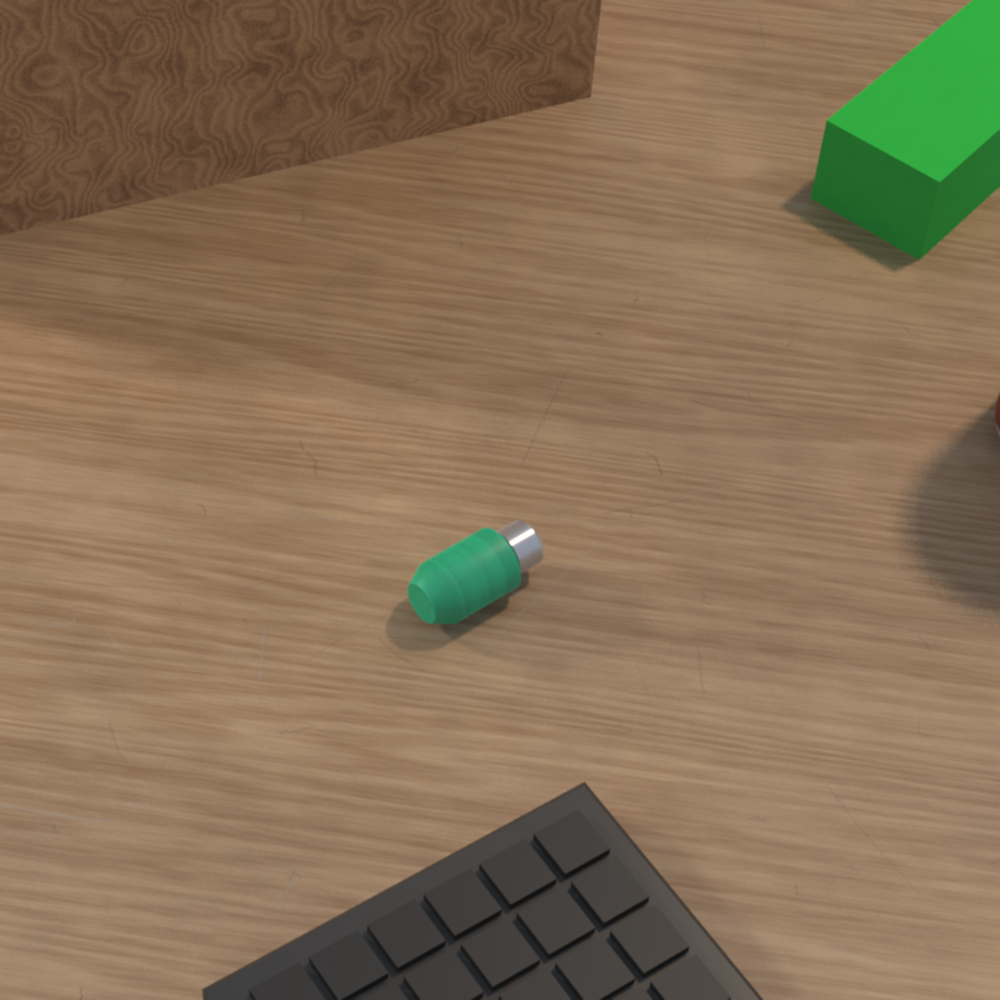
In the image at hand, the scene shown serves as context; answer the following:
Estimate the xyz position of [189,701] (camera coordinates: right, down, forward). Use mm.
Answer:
(-96, 62, 724)

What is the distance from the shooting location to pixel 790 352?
0.840m

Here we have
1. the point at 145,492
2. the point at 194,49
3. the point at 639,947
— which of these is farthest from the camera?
the point at 194,49

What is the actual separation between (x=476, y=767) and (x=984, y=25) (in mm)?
385

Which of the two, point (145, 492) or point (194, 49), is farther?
point (194, 49)

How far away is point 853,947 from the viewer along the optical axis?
680 millimetres

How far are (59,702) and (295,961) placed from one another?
12.4 cm

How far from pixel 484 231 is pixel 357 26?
0.088 m

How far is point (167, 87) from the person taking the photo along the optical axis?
83.8 centimetres

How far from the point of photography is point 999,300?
865 mm

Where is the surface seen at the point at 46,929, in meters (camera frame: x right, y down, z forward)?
(-0.130, 0.123, 0.669)

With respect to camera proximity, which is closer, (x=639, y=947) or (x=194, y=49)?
(x=639, y=947)

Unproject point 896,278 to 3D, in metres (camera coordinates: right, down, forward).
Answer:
(0.147, -0.082, 0.869)

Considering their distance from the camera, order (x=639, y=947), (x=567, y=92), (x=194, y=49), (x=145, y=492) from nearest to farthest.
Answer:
(x=639, y=947), (x=145, y=492), (x=194, y=49), (x=567, y=92)

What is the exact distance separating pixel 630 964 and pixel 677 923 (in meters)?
0.020

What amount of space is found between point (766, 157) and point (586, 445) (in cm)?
17.3

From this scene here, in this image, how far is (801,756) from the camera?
2.374 feet

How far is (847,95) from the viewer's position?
939 millimetres

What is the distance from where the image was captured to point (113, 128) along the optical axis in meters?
0.842

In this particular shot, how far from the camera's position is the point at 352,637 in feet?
2.441

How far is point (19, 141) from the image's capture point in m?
0.829

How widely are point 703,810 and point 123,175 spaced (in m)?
0.329

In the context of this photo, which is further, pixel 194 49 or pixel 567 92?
pixel 567 92
